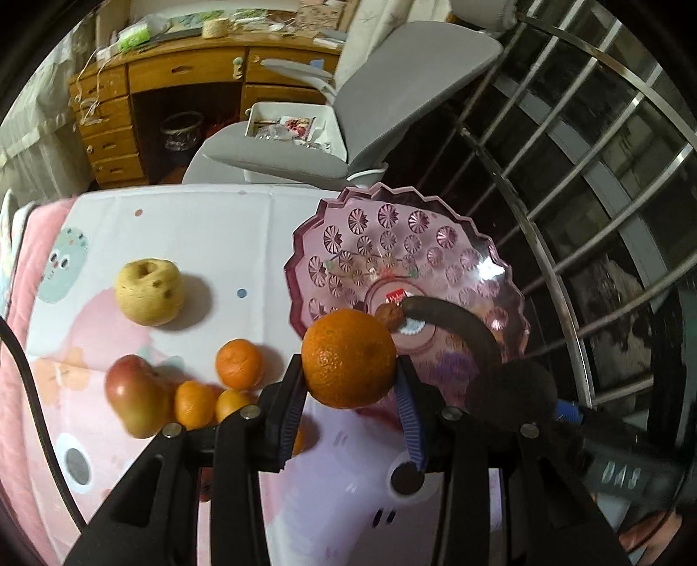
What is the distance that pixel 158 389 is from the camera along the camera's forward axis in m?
0.164

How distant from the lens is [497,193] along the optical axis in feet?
1.599

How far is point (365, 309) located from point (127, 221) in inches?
13.26

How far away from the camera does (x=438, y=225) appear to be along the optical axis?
13.04 inches

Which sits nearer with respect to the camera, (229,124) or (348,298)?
(348,298)

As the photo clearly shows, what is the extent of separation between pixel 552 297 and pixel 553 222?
14.1cm

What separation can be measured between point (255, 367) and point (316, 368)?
0.420 ft

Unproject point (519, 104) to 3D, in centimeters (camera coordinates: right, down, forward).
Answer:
(37.9, -42.1, 38.4)

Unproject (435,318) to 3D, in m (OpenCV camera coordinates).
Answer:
(0.102, 0.027, 0.297)

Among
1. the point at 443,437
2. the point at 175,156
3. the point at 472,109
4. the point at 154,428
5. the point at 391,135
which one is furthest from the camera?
the point at 175,156

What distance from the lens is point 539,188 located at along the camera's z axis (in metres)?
0.391

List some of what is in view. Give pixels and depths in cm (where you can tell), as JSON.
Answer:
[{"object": "yellow pear-like fruit", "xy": [148, 292], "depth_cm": 18.4}, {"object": "red apple", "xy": [137, 400], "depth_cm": 14.4}, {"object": "pink glass bowl", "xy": [435, 244]}, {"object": "patterned tablecloth", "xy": [208, 227], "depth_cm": 29.1}]

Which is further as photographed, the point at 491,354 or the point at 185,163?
the point at 185,163

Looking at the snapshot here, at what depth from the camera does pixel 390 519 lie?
201mm

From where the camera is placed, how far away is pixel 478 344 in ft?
0.859

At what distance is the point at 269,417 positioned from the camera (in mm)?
73

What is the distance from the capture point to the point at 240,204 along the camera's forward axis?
0.318m

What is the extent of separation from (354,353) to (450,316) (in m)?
0.216
